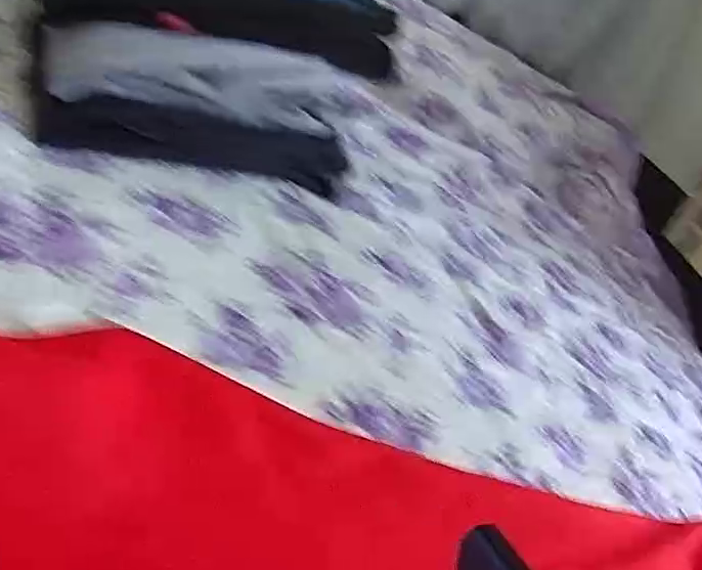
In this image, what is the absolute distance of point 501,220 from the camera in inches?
29.06

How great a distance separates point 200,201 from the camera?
38.7 centimetres

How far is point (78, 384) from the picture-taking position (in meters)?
0.184

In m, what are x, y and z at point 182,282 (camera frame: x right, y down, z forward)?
(-0.086, -0.002, 0.314)

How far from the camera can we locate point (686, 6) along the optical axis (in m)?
0.983

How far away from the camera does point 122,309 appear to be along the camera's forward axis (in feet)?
0.892

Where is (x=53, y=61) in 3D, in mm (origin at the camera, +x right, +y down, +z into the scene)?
(-179, -147, 347)

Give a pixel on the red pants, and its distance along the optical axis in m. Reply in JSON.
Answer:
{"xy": [46, 489], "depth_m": 0.163}

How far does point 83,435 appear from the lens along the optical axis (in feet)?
0.576

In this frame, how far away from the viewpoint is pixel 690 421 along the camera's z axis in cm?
60.1

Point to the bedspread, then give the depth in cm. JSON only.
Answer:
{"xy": [486, 262], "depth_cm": 58.5}

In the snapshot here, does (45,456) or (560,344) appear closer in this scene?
(45,456)

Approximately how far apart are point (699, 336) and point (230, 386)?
2.935ft

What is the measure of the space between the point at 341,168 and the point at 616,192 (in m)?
0.585

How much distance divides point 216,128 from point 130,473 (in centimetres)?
29.0

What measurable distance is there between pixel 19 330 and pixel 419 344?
23.7 centimetres

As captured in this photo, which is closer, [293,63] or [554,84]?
[293,63]

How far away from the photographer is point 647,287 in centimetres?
88.7

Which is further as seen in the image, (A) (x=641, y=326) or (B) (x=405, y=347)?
(A) (x=641, y=326)
